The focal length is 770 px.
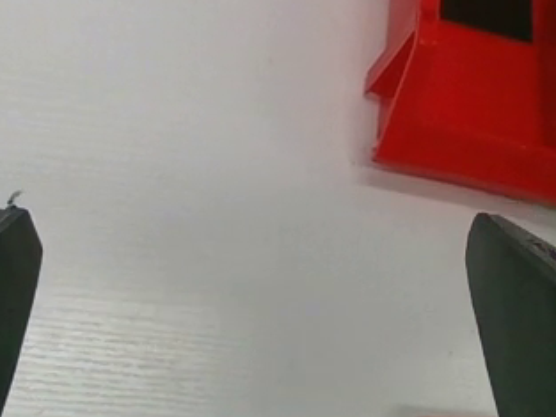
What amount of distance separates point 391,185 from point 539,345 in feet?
0.991

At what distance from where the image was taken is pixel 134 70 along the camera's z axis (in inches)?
15.44

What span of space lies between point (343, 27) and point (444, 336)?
0.178 metres

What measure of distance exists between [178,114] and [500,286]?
0.283 meters

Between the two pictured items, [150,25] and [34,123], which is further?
[150,25]

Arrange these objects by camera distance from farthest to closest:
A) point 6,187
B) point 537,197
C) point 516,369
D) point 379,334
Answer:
point 537,197
point 379,334
point 6,187
point 516,369

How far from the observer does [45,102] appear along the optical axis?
0.374 meters

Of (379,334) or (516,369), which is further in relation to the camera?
(379,334)

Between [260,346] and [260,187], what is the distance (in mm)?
79

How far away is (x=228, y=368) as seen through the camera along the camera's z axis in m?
0.357

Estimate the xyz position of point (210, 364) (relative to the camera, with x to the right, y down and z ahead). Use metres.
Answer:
(-0.031, 0.070, 0.355)

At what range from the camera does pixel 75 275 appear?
352mm

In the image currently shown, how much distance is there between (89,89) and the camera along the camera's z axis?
15.06 inches

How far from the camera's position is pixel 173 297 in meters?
0.360

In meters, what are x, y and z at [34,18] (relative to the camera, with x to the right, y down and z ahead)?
(-0.125, -0.098, 0.387)

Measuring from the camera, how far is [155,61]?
39.7 centimetres

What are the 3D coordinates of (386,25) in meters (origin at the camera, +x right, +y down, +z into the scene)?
(0.063, -0.107, 0.443)

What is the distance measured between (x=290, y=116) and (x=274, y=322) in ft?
0.359

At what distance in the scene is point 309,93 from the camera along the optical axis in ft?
1.363

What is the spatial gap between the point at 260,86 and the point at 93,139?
0.093 m

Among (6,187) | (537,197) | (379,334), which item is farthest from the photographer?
(537,197)

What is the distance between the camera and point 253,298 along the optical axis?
370mm

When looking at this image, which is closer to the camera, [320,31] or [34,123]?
[34,123]
